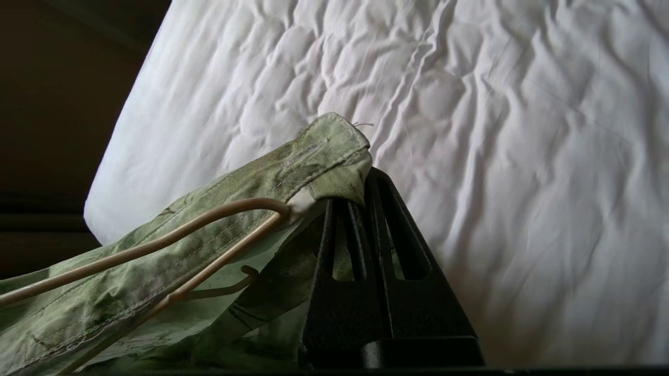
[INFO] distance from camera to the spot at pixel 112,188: 26 inches
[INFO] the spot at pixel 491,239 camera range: 14 inches
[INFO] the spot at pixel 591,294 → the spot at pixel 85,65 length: 63 inches
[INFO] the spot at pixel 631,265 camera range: 12 inches
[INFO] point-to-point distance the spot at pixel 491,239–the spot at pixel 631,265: 5 inches
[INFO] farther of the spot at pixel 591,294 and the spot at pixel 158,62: the spot at pixel 158,62
